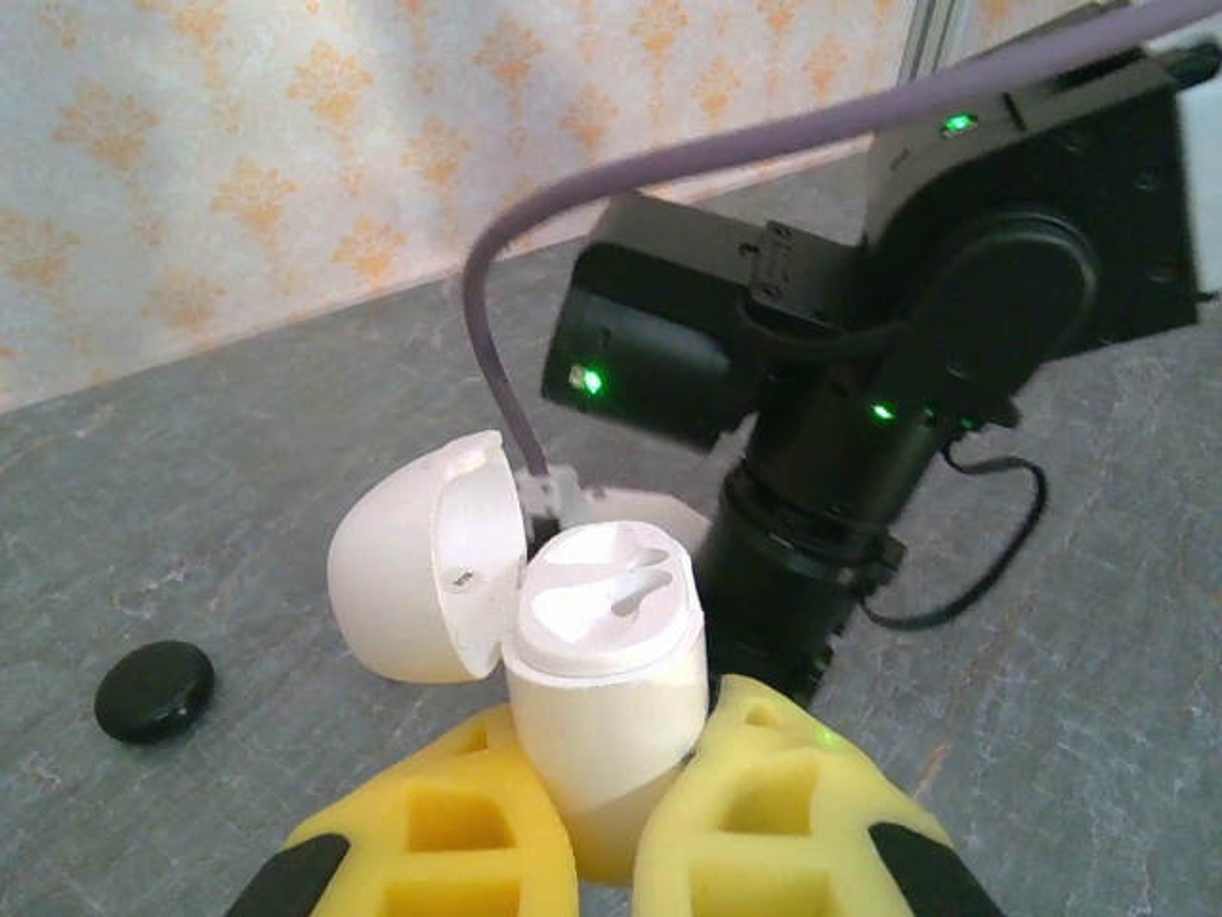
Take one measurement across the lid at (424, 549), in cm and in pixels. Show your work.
Actual span: about 2.3 cm
Edges: (406, 467), (453, 682)
Span in pixels = sqrt((453 - 406)^2 + (682 - 467)^2) = 220 px
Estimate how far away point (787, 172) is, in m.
0.80
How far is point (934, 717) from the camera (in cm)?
34.6
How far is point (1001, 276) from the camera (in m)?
0.16
